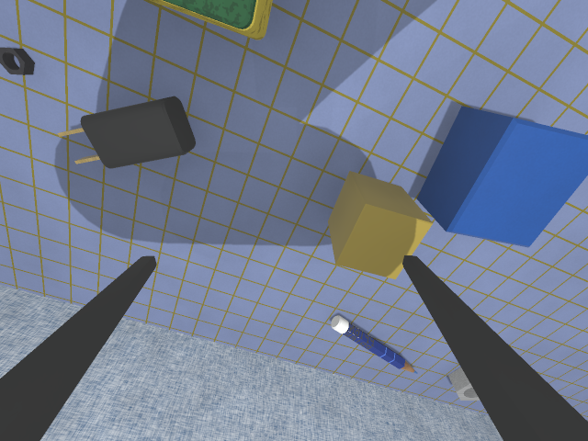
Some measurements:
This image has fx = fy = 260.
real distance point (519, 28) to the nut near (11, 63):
21.0 cm.
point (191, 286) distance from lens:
17.7 cm.
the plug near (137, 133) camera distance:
10.8 cm.
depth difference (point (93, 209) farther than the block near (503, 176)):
5.1 cm.
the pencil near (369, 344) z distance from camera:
19.0 cm.
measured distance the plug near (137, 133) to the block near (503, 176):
14.5 cm.
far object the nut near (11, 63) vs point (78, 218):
Point (78, 218).
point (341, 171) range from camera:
13.5 cm.
